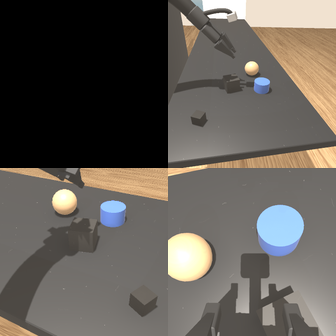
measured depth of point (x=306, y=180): 313 mm
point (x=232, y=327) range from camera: 242 mm
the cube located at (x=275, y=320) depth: 192 mm
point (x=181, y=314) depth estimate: 253 mm
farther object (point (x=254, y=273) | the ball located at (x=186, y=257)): point (x=254, y=273)
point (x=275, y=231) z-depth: 240 mm
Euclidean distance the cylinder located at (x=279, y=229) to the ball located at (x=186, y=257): 124 mm
